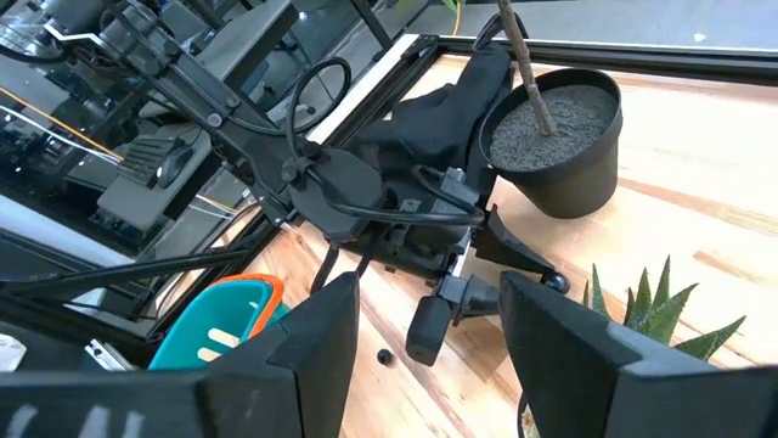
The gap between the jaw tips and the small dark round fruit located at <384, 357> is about thirty-three centimetres.
